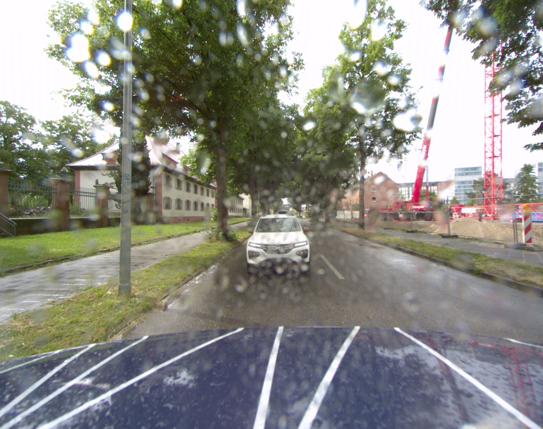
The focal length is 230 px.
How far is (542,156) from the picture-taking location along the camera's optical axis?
17.2 ft

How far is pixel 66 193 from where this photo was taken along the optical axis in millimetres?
16403

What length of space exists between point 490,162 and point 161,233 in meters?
65.5

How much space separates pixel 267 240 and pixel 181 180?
31.9 m

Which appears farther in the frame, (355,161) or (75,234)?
(355,161)

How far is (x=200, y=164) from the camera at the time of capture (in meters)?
20.5

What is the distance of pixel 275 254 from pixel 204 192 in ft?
135

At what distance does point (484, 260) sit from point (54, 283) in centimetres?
1141

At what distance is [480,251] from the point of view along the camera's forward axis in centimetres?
827

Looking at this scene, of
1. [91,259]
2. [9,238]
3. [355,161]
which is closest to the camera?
[91,259]

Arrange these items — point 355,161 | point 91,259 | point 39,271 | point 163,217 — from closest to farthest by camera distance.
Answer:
1. point 39,271
2. point 91,259
3. point 355,161
4. point 163,217

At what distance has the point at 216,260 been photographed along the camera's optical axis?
25.7ft

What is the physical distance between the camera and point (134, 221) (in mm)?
23561

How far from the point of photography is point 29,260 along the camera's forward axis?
673cm

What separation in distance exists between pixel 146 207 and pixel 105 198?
21.4 ft

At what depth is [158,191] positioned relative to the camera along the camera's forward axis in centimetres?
2840

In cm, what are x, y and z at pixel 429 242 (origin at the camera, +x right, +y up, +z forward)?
(787, -137, 1078)

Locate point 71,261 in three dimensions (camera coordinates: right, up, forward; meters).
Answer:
(-5.91, -1.40, 7.00)

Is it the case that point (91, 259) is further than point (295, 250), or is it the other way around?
point (91, 259)

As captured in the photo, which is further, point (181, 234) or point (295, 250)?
point (181, 234)

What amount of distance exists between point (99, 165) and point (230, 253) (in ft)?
91.1

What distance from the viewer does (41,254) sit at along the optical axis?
25.8 ft

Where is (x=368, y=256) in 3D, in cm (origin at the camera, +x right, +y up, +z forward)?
(379, -160, 854)
